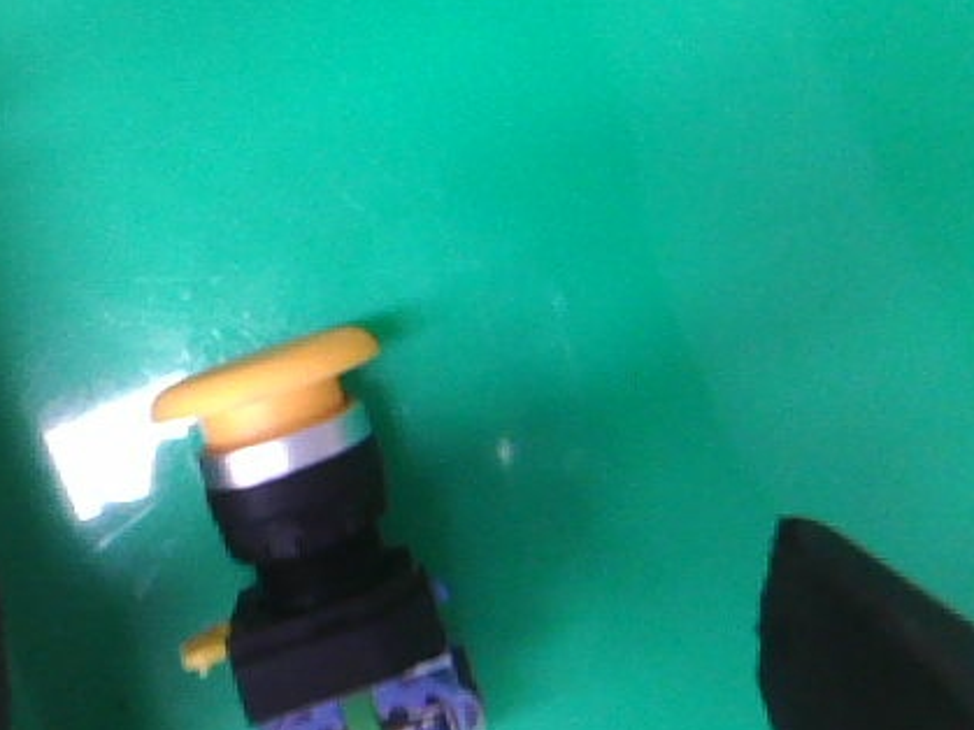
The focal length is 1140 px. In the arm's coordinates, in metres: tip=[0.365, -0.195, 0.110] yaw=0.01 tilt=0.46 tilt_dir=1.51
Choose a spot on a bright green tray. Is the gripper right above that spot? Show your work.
Bright green tray: pixel (691, 112)
Going straight down, the gripper lands at: (387, 546)
Error right in the image ≈ 0.061 m
Error up in the image ≈ 0.078 m
Image right, in the arm's axes = (cos(yaw), sin(yaw)) = (cos(0.01), sin(0.01)) = (1.000, 0.010)
Image up, in the arm's axes = (-sin(yaw), cos(yaw)) = (-0.010, 1.000)
Move = error right · image right + error up · image up = 0.061 · (1.000, 0.010) + 0.078 · (-0.010, 1.000) = (0.060, 0.079) m
New position = tip + move = (0.365, -0.195) + (0.060, 0.079) = (0.425, -0.116) m
Length of the move = √(0.060² + 0.079²) = 0.099 m
Lined up (within 0.02 m)? 0.099 ≥ 0.02, so no
